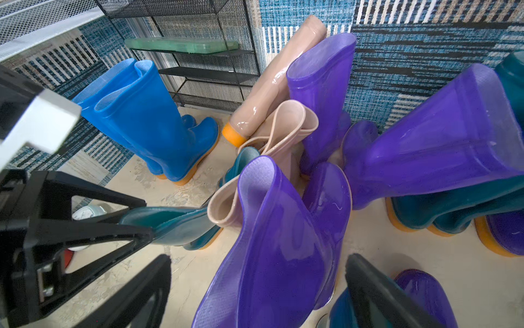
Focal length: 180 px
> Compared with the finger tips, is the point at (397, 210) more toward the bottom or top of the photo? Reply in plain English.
The point at (397, 210) is nearer the top of the photo than the finger tips.
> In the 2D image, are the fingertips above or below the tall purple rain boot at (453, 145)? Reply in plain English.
In the 2D image, the fingertips are below the tall purple rain boot at (453, 145).
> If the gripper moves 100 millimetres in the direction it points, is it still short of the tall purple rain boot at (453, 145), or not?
yes
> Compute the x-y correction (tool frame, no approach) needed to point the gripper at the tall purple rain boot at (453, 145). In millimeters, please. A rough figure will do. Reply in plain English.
To point right at the tall purple rain boot at (453, 145), I need to shift 228 millimetres to the right and 8 millimetres up.
